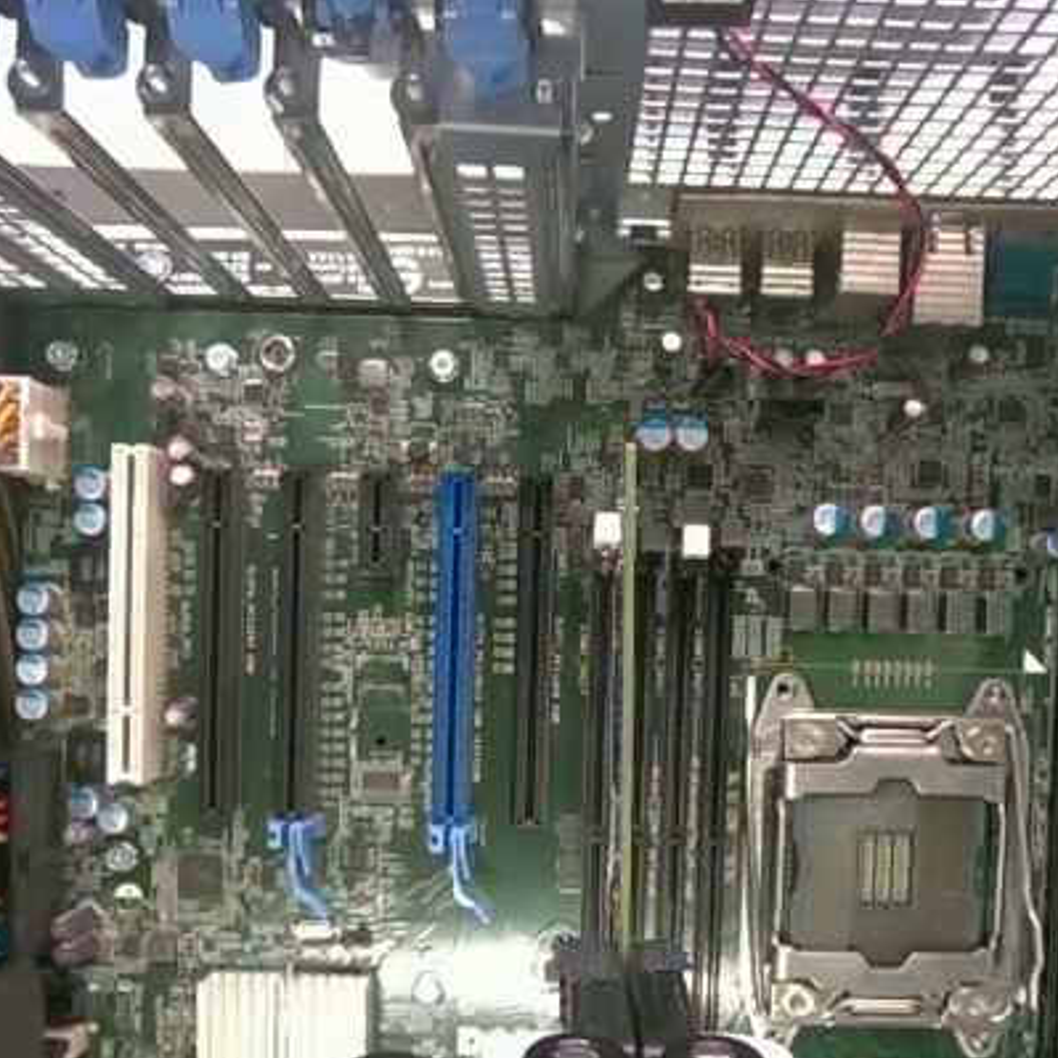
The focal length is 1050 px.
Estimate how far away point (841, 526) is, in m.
0.28
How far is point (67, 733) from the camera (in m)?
0.27
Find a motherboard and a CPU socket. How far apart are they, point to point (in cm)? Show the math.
Motherboard: at (465, 648), depth ≈ 27.0 cm
CPU socket: at (889, 886), depth ≈ 27.7 cm
Offset in the image plane ≈ 12.9 cm
Depth offset = 27.7 - 27.0 = 0.7 cm
Straight-line distance = sqrt(offset in the image plane^2 + depth offset^2) = sqrt(12.9^2 + 0.7^2) = 12.9 cm
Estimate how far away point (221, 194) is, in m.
0.20
